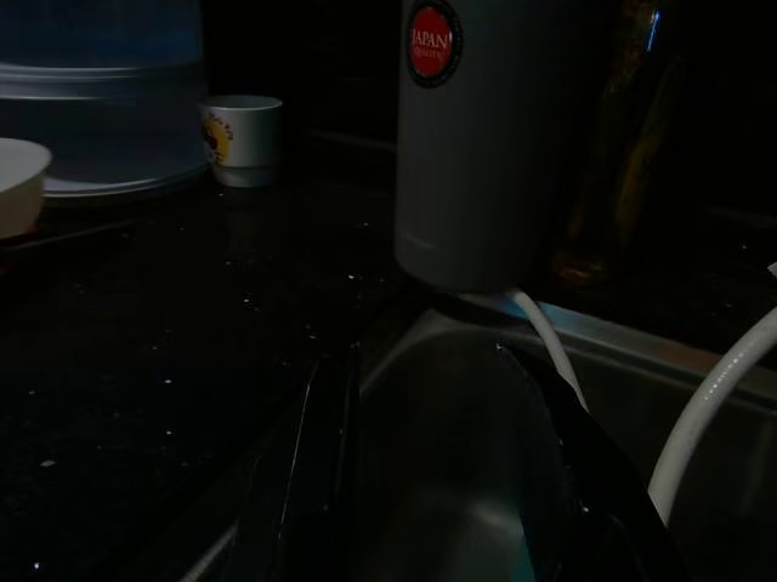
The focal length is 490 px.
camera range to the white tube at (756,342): 8.3 in
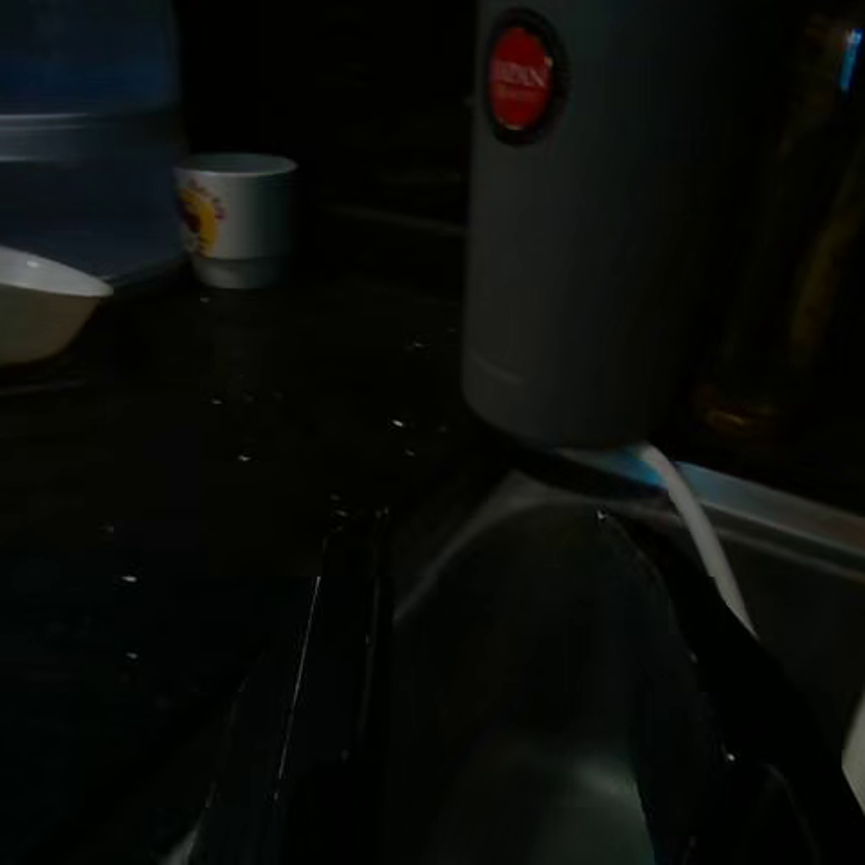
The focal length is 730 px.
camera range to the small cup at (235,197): 18.7 in
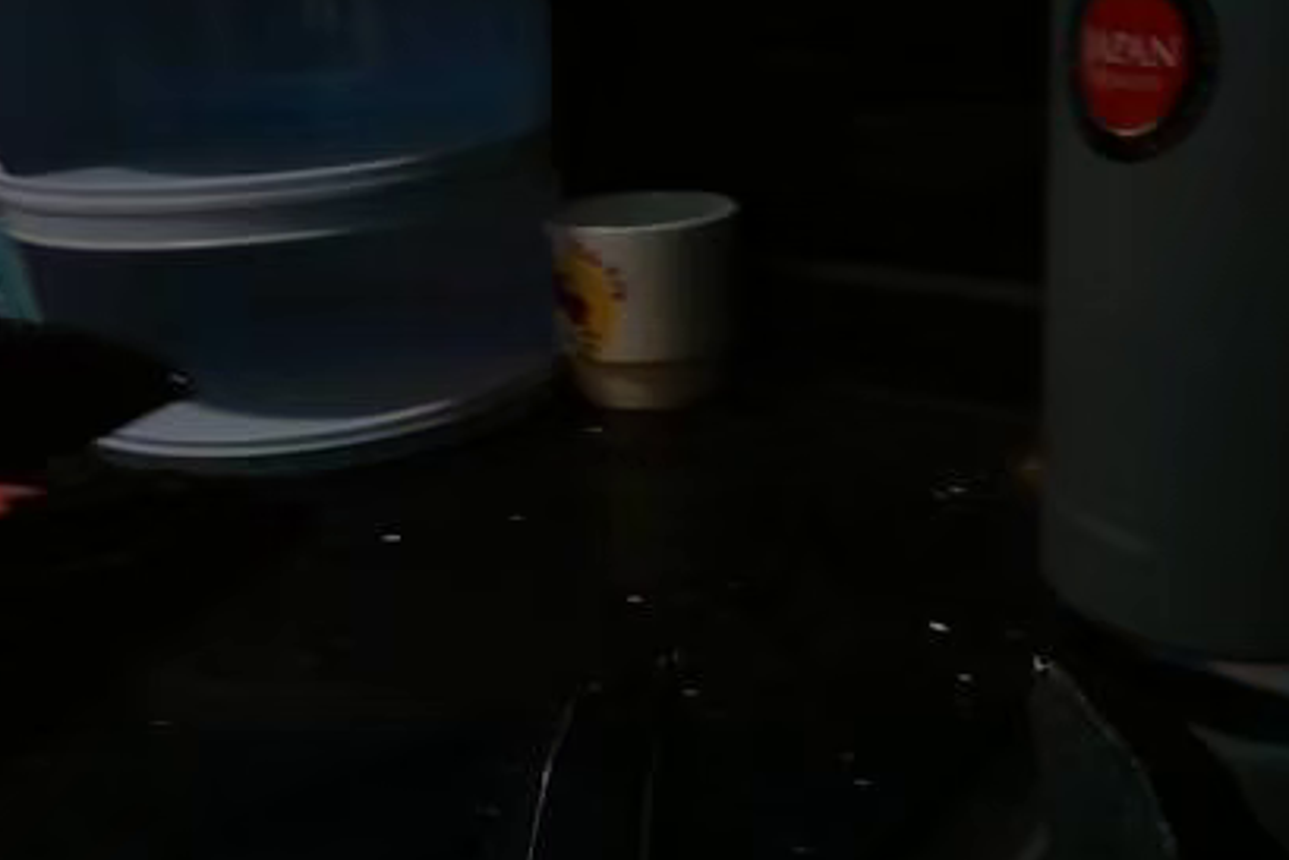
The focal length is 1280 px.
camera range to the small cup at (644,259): 20.3 in
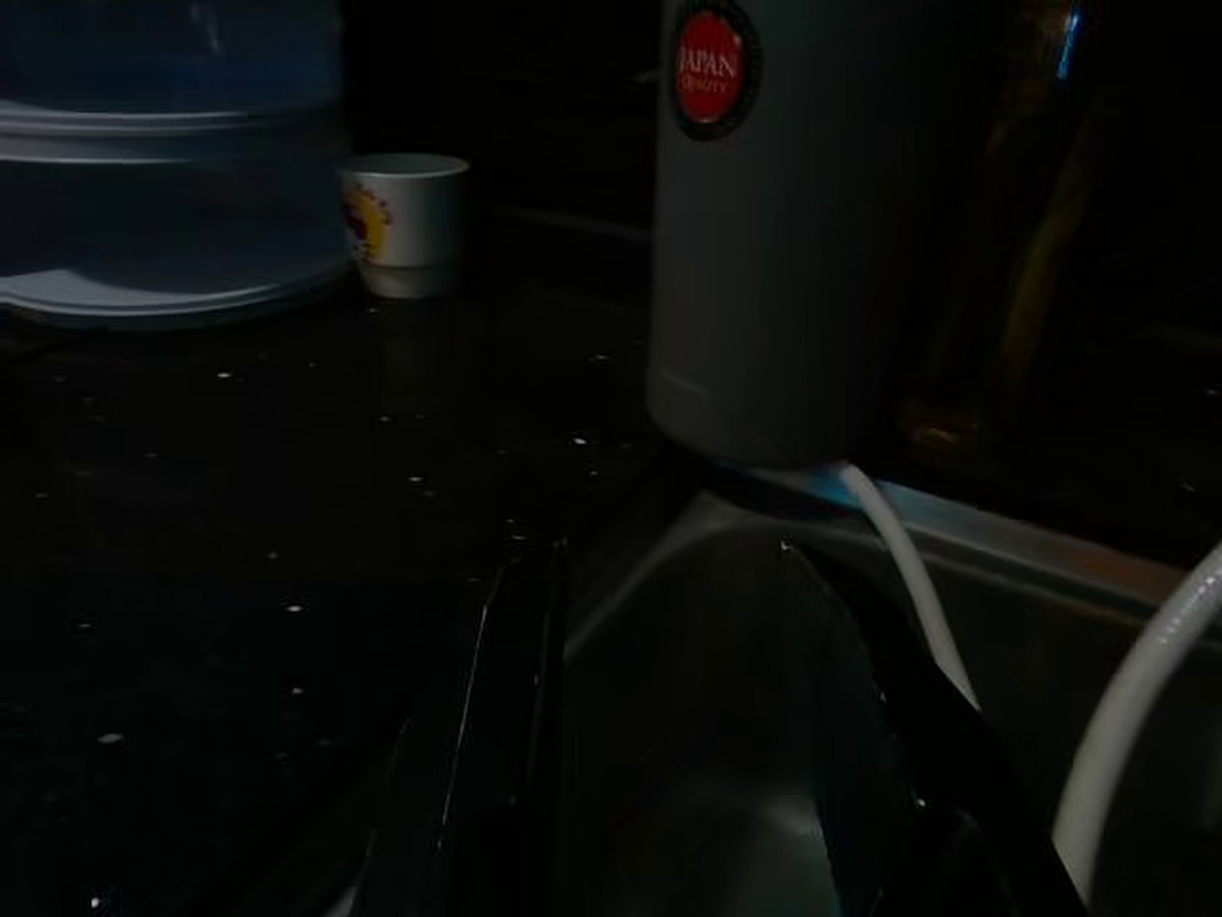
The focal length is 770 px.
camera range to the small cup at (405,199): 18.6 in
